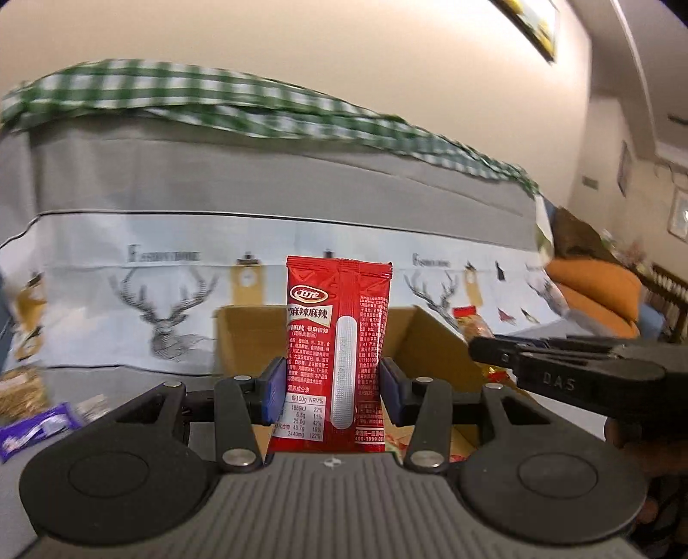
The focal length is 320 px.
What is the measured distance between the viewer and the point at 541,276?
109.2cm

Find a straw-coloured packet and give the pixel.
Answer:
(19, 391)

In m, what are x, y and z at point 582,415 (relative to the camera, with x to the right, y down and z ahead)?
(0.479, 0.245, 0.441)

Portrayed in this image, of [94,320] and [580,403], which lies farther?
[94,320]

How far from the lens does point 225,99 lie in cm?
47.4

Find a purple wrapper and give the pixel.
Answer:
(35, 430)

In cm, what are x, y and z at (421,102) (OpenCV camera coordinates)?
(26.4, -56.7, 83.1)

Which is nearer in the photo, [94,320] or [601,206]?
[94,320]

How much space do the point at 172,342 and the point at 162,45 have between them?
63.0cm

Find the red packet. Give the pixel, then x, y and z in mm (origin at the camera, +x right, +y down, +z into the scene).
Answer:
[338, 357], at (2, 33, 151)

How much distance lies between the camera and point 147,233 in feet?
1.542

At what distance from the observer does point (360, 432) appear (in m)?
0.139

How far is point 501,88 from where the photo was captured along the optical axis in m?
0.972

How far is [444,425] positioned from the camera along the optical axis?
72mm

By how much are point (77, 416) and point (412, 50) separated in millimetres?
1130

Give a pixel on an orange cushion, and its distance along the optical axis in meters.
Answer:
[600,298], 0.946 meters

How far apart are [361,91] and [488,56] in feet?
2.147

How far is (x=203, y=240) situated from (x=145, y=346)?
0.695ft

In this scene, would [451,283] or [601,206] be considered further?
[601,206]

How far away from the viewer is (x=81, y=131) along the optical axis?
356 mm

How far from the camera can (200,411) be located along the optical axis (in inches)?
3.39
